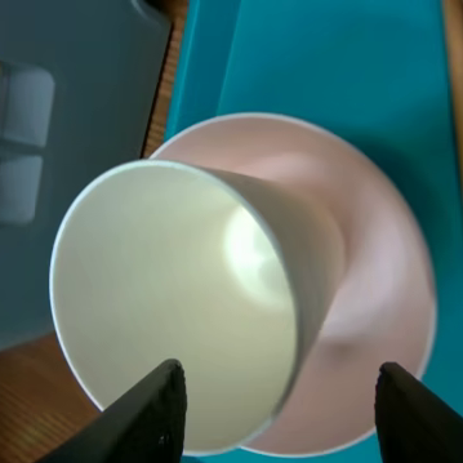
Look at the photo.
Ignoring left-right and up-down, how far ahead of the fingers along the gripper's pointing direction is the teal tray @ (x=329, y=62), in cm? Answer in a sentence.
Looking down the gripper's axis, the fingertips are behind the teal tray @ (x=329, y=62) by 10.9 centimeters.

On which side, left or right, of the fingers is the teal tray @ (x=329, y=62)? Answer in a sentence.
Relative to my fingers, the teal tray @ (x=329, y=62) is on my right.

